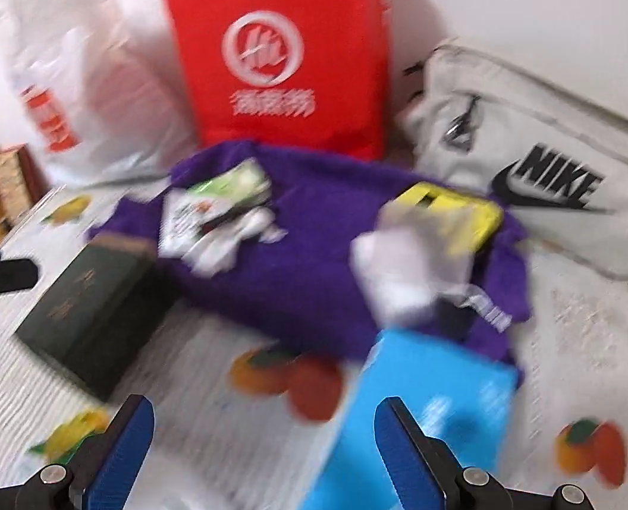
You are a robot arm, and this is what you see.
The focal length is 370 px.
(1) Given the pale Nike pouch at [555, 169] and pixel [443, 352], return the one farther from the camera.
(a) pixel [443, 352] (b) the pale Nike pouch at [555, 169]
Solution: (b) the pale Nike pouch at [555, 169]
(2) Check whether the red paper bag at [275, 44] lies at a greater depth than the dark green box at [91, 312].
(a) No (b) Yes
Solution: (b) Yes
(3) Is the gap between the camera and the blue box at [356, 496] smaller than 0.3 m?
(a) Yes (b) No
Solution: (a) Yes
(4) Tell me if the purple cloth at [305, 282] is farther away than pixel [390, 286].
(a) No (b) Yes
Solution: (b) Yes
(5) Which one's nearer, pixel [169, 129] or pixel [336, 46]?
(a) pixel [169, 129] (b) pixel [336, 46]
Solution: (b) pixel [336, 46]
